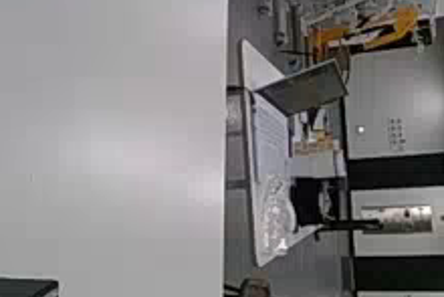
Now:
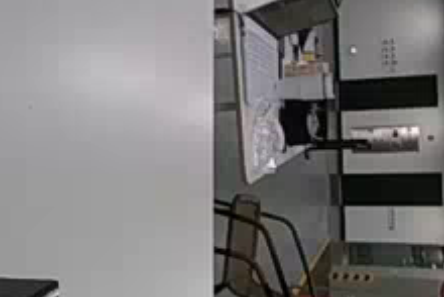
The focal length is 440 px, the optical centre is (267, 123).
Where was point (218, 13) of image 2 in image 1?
[230, 90]
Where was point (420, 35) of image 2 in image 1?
[427, 114]
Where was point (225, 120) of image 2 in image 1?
[235, 199]
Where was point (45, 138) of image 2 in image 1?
[46, 213]
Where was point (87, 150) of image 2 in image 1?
[91, 227]
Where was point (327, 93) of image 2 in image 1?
[339, 171]
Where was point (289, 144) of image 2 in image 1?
[300, 224]
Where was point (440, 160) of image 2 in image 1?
out of view
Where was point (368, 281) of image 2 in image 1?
out of view
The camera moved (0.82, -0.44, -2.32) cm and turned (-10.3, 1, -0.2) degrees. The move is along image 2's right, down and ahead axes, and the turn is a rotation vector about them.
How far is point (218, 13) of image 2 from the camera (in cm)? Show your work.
Match in image 1: (230, 90)
Lens distortion: small
With the camera's turn undone = (230, 90) rotated by (10.3, -1, 0.2) degrees = (221, 8)
Shift in y = 8 - 13 = -5 px, too small to triangulate
Depth ~ 112.0 cm
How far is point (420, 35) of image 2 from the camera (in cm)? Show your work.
Match in image 1: (427, 114)
Lens distortion: small
With the camera's turn undone = (427, 114) rotated by (10.3, -1, 0.2) degrees = (422, 35)
Shift in x = 422 - 420 = 2 px, too small to triangulate
Depth ~ 936.8 cm
